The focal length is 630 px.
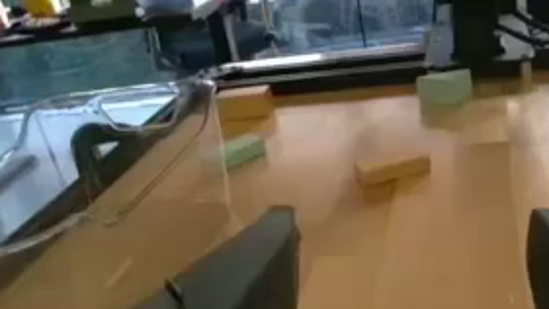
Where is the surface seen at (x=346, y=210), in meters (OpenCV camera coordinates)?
(0.059, 0.044, 0.507)

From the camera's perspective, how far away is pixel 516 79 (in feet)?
2.262

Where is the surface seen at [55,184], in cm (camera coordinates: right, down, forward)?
(-20.8, 2.8, 64.1)

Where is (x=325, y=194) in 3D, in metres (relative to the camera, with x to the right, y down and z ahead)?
(0.044, 0.034, 0.540)

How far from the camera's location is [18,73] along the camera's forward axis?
3.155 m

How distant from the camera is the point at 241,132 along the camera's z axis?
2.378 ft

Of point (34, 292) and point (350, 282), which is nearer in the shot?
point (350, 282)

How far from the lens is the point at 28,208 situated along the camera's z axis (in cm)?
60.7

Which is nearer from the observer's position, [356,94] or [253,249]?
[253,249]

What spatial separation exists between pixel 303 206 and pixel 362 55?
332 millimetres

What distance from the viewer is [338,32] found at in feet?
8.315

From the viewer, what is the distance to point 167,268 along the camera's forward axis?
19.22 inches

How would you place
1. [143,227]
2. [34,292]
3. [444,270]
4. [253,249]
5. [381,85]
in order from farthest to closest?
[381,85] > [143,227] > [34,292] > [444,270] > [253,249]

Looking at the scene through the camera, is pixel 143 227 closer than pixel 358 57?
Yes

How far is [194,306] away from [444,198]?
44.1 centimetres

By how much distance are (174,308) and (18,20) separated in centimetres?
229.2

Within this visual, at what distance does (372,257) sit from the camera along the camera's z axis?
0.437 m

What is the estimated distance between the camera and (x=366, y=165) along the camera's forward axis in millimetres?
552

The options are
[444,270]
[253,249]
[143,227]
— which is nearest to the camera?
[253,249]

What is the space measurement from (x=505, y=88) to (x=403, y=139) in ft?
0.510

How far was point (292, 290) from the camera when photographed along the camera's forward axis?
9.7cm

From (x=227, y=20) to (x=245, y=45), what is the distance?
0.160 m

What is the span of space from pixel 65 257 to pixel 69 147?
0.175 m
